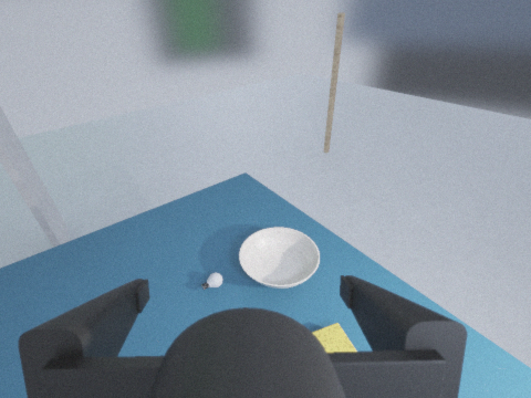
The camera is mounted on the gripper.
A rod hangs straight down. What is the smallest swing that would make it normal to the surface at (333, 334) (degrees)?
Approx. 0°.
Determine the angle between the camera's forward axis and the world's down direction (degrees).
Approx. 55°.
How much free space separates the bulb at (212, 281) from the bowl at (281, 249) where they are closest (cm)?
Approx. 5.2 cm.
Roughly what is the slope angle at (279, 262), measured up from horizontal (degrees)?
Approx. 0°.
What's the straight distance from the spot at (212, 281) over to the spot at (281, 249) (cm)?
Approx. 18.6 cm.
